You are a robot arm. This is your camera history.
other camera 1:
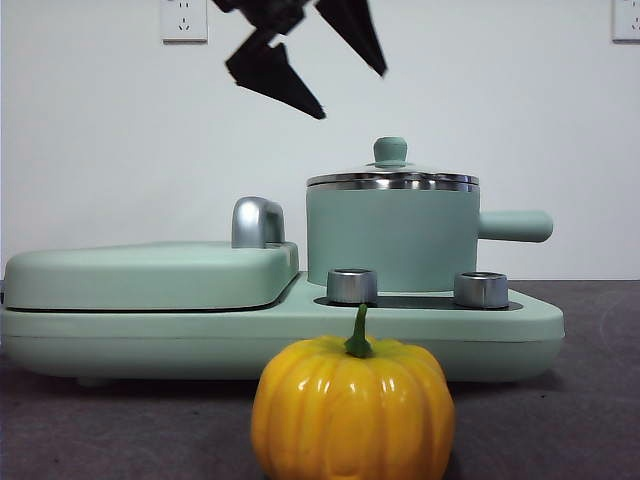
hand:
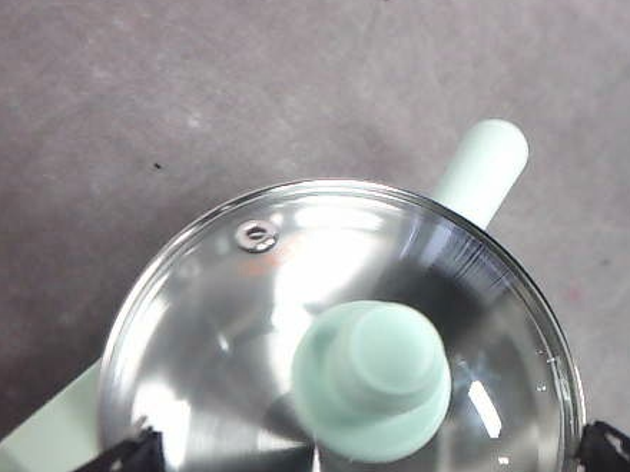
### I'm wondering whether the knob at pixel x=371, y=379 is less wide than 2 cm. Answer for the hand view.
no

